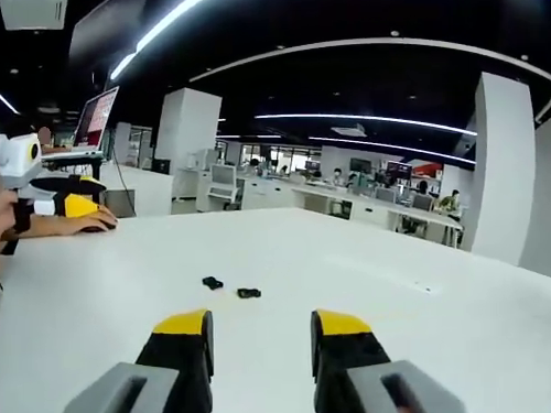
How much farther from the viewer is the spot at pixel [169, 169] than the spot at pixel [181, 29]? It's 2.17 m farther away.
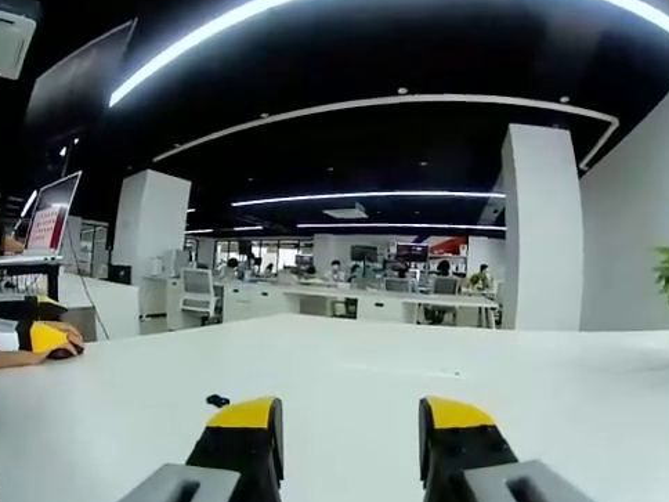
How much farther from the viewer is the spot at pixel [220, 262] than the spot at pixel [242, 311]? It's 1.99 m farther away.
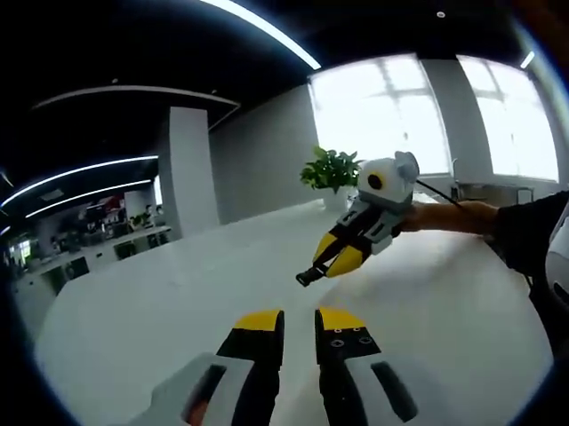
How much farther from the viewer is the spot at pixel [143, 169] than the spot at pixel [332, 78]? It's 1.45 m farther away.
